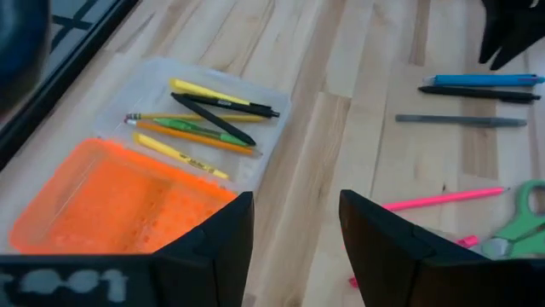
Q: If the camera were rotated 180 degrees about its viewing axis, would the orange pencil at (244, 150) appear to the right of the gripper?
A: Yes
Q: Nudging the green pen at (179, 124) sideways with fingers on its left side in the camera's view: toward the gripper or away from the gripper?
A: Toward the gripper
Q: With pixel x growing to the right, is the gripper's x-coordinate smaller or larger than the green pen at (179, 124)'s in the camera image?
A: Larger
